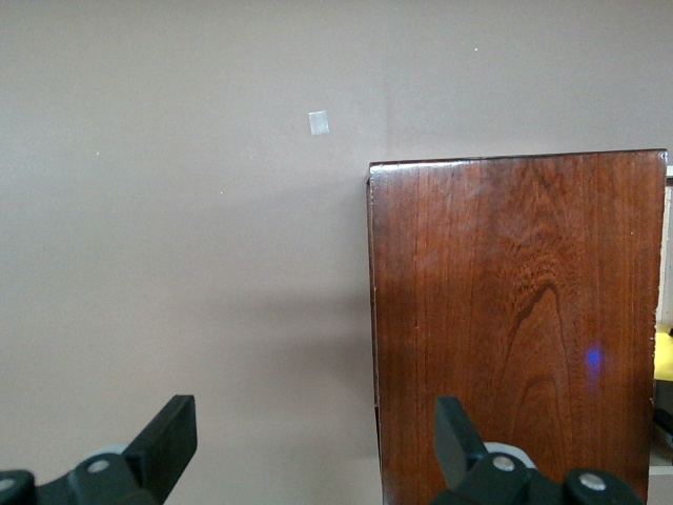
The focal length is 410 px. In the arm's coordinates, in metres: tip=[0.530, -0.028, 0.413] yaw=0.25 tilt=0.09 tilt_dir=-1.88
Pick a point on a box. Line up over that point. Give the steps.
Box: at (514, 316)
Spot straight below the gripper: (346, 253)
Gap right in the image ≈ 0.159 m
Gap up in the image ≈ -0.027 m
Image right, in the arm's axes = (cos(yaw), sin(yaw)) = (cos(0.25), sin(0.25)) = (0.969, 0.247)
Image up, in the arm's axes = (-sin(yaw), cos(yaw)) = (-0.247, 0.969)
Move = gap right * image right + gap up * image up = 0.159 * (0.969, 0.247) + (-0.027) * (-0.247, 0.969) = (0.161, 0.013) m
New position = tip + move = (0.530, -0.028) + (0.161, 0.013) = (0.691, -0.015) m
Length of the move = sqrt(0.161^2 + 0.013^2) = 0.162 m
Lined up already (within 0.02 m)? 0.162 >= 0.02, so no
